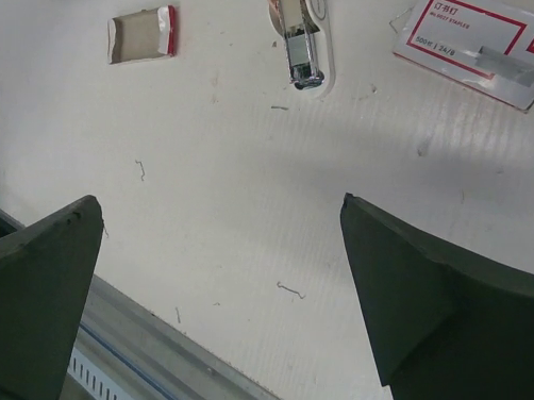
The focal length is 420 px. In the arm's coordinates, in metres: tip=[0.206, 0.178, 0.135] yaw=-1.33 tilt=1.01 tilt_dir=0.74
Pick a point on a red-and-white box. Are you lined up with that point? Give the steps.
Red-and-white box: at (499, 49)
Spot straight below the gripper: (346, 179)
Error right in the picture ≈ 0.076 m
Error up in the picture ≈ 0.065 m
Picture right, in the arm's axes = (cos(yaw), sin(yaw)) = (cos(-1.33), sin(-1.33)) = (0.238, -0.971)
Picture up, in the arm's axes = (-sin(yaw), cos(yaw)) = (0.971, 0.238)
Move = error right * picture right + error up * picture up = 0.076 * (0.238, -0.971) + 0.065 * (0.971, 0.238) = (0.081, -0.058) m
New position = tip + move = (0.206, 0.178) + (0.081, -0.058) = (0.287, 0.120) m
Distance to move = sqrt(0.081^2 + (-0.058)^2) = 0.100 m
Lined up (within 0.02 m)? 0.100 >= 0.02, so no
